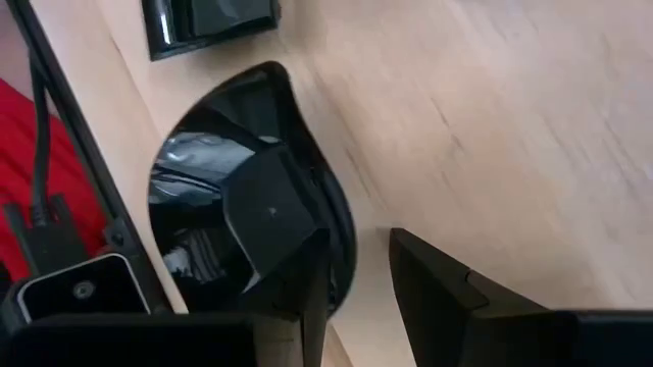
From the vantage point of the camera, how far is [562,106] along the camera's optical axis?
0.084m

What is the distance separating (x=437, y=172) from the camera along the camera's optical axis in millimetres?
101

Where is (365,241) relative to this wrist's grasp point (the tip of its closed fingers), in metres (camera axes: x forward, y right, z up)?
(0.008, 0.002, -0.002)

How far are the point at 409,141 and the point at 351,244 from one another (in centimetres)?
3.7

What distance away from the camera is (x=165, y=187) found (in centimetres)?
11.0

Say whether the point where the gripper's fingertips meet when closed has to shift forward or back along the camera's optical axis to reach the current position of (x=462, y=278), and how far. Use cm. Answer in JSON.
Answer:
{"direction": "back", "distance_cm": 4.0}

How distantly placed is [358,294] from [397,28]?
9.2 centimetres

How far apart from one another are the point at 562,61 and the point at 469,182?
3.8 cm

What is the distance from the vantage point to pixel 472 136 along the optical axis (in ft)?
0.312

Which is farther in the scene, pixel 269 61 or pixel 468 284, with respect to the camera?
pixel 269 61

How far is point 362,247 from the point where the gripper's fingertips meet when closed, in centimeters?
1.0

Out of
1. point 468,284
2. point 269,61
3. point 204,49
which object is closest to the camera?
point 468,284

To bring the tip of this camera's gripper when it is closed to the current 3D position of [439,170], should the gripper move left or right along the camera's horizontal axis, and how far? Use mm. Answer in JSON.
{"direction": "right", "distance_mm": 23}

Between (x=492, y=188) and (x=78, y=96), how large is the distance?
0.216m

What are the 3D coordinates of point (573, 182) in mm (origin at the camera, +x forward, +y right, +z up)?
(86, 64, 0)

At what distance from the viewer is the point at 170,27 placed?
0.121 metres

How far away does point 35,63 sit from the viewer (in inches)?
7.73

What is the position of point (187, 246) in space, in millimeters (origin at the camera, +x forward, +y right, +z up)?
(112, -49, -21)

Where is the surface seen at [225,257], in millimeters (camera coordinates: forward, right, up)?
(110, -35, -24)

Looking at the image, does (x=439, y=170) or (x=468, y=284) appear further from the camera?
(x=439, y=170)

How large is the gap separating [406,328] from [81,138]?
0.663 feet

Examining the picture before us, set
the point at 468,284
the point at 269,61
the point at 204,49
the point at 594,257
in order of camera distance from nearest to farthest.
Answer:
the point at 468,284 → the point at 594,257 → the point at 269,61 → the point at 204,49

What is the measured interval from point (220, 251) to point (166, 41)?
81 millimetres

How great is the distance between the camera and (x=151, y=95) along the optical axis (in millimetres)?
157

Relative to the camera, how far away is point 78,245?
0.531 feet

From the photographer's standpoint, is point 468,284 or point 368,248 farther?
point 368,248

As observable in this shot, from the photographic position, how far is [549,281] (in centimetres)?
9.3
